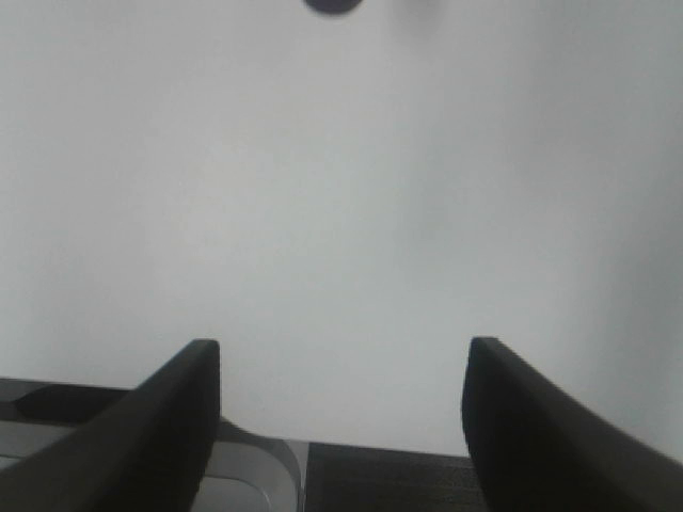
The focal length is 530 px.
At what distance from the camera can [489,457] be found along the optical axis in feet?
0.345

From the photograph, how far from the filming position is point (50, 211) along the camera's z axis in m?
0.319

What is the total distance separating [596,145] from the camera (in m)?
0.307

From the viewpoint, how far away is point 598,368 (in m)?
0.326

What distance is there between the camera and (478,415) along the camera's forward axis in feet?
0.364

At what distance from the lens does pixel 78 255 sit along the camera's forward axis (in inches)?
12.68

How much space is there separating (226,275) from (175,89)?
112 mm

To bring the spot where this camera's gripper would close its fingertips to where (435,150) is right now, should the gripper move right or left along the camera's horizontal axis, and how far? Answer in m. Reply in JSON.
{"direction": "right", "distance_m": 0.054}

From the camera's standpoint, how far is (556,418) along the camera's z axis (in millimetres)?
84

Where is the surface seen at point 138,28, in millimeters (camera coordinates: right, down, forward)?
(-114, -118, 303)

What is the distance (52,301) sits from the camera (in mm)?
327

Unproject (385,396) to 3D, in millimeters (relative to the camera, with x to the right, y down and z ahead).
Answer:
(27, 98, 331)

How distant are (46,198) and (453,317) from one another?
252 mm

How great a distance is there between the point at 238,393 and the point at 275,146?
15.4cm

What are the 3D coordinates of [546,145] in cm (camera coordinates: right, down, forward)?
(11.8, -5.3, 30.8)

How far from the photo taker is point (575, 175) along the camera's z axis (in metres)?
0.310

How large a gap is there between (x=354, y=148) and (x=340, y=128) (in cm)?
1.4

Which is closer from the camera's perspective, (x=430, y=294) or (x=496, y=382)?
(x=496, y=382)

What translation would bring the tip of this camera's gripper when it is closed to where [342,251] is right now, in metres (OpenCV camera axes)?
(0.000, -0.023, 0.198)

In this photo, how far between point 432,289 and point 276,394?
11.6cm

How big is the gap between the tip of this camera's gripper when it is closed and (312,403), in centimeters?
22.5

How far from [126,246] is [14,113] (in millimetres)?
98

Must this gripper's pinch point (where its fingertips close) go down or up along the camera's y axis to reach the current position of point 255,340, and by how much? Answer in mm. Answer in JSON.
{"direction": "down", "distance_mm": 32}

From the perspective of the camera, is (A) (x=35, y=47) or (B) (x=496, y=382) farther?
(A) (x=35, y=47)
